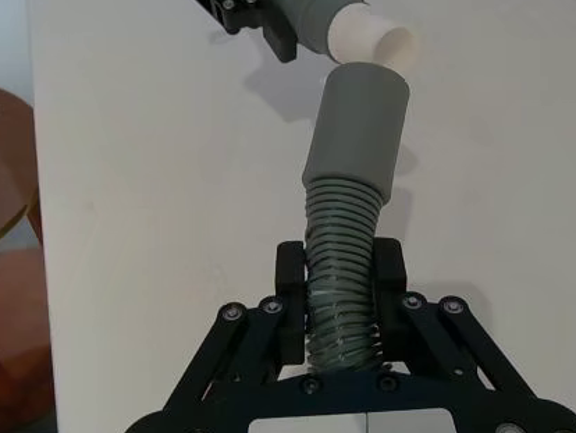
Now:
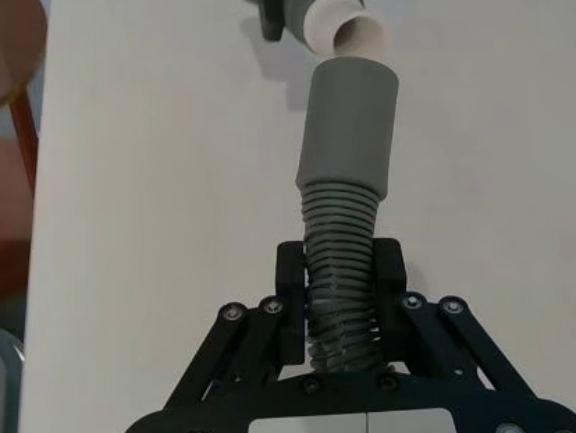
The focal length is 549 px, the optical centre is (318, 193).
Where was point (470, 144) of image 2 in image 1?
[469, 160]
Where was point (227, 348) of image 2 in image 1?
on the gripper
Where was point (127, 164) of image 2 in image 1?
[140, 259]
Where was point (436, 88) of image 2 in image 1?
[423, 114]
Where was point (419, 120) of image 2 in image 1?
[413, 149]
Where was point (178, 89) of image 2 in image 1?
[175, 174]
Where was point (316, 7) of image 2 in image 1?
moved
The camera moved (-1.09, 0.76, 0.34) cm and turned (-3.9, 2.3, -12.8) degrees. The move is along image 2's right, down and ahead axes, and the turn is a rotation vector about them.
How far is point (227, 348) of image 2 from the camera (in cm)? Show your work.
Same point in image 1: it moves with the camera, so can't triangulate
Depth ≈ 14.3 cm
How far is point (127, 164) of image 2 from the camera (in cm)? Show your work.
Same point in image 1: (140, 259)
Lens distortion: small
Without the rotation = (140, 259) rotated by (3.9, -2.3, 12.8) degrees = (110, 178)
Disparity in x = 110 - 127 = -17 px
Pixels from centre = 110 - 318 = -208 px
Depth = (focal length × move right - pixels from centre × move ahead) / disparity = (549 × (-1.09) - (-208) × 0.34) / (-17) = (-598.41 - (-70.72)) / (-17) = -527.69 / (-17) = 31.0 cm
